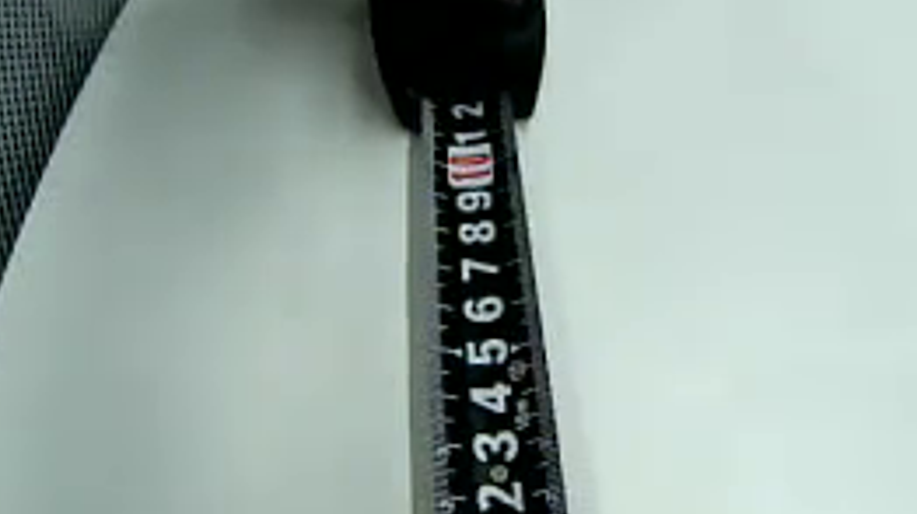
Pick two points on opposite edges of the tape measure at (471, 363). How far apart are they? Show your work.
Actual span: about 2.2 cm
Edge pixels: (431, 366), (543, 358)
Apparent span = sqrt((543 - 431)^2 + (366 - 358)^2) = 112 px
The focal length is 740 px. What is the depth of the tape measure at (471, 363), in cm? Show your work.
Distance from the camera = focal length * actual span / apparent span = 740 * 2.2 / 112 = 14.5 cm
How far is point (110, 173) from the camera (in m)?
0.20
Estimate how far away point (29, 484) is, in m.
0.14
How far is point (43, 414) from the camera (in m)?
0.15
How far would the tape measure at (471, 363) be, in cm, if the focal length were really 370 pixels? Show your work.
Distance from the camera = focal length * actual span / apparent span = 370 * 2.2 / 112 = 7.3 cm
